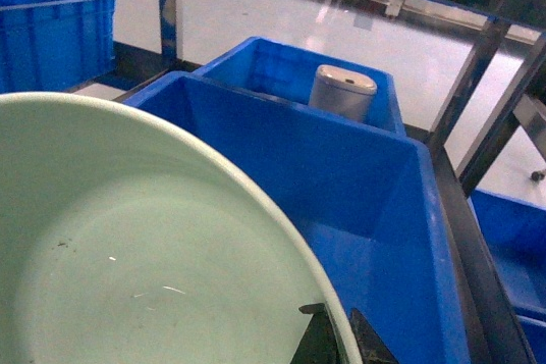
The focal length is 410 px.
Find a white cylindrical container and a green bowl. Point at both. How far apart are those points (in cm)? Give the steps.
White cylindrical container: pixel (341, 88), depth ≈ 82.7 cm
Green bowl: pixel (120, 300), depth ≈ 11.5 cm
Offset in the image plane ≈ 33.1 cm
Depth offset = 82.7 - 11.5 = 71.2 cm
Distance = sqrt(offset in the image plane^2 + depth offset^2) = sqrt(33.1^2 + 71.2^2) = 78.5 cm
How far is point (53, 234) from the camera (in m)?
0.111
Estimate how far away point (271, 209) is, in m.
0.078
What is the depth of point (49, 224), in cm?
11.0
